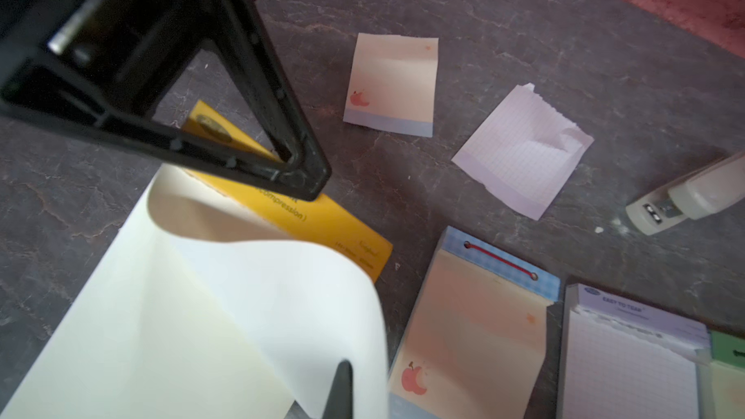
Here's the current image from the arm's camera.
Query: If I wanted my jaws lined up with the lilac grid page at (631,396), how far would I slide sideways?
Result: 20.2 cm to the right
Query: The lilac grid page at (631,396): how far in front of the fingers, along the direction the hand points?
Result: ~6.3 cm
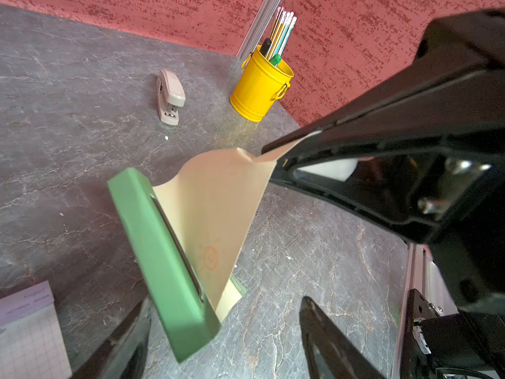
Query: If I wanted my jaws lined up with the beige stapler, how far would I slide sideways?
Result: 8.3 cm to the left
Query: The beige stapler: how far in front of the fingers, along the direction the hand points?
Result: ~28.5 cm
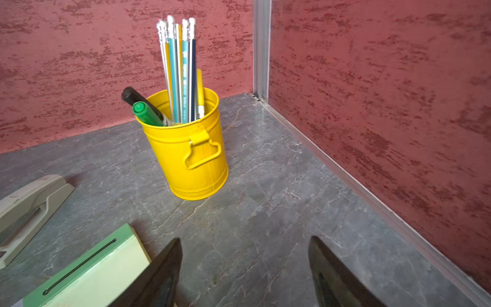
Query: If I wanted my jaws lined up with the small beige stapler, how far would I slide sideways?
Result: 26.1 cm to the left
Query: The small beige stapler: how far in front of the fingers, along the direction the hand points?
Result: ~11.1 cm
